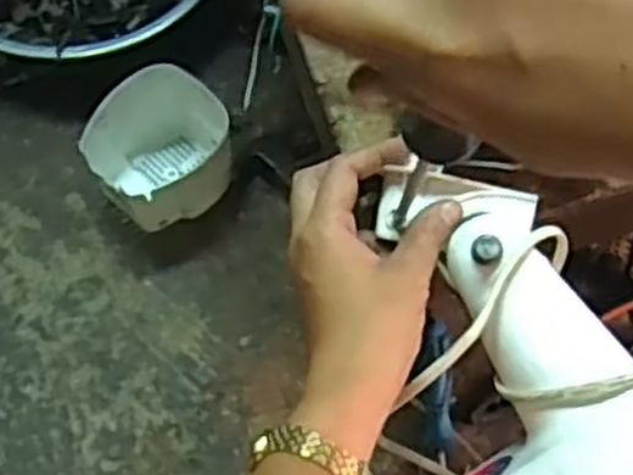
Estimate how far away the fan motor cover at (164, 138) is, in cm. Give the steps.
Edges: (113, 89), (217, 203)
True size: about 13.7 cm
Size in pixels = sqrt((217 - 113)^2 + (203 - 89)^2) = 154 px
Focal length: about 970 px
Depth = focal length * true size / size in pixels = 970 * 13.7 / 154 = 86.3 cm
